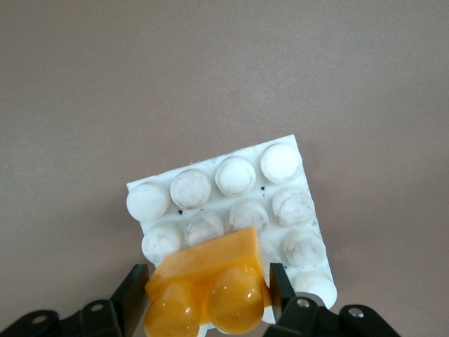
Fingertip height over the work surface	4.0 cm
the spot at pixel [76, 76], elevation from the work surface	0.0 cm
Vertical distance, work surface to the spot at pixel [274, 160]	2.6 cm
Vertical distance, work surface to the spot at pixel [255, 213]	2.5 cm
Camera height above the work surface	19.5 cm
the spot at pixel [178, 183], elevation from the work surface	2.2 cm
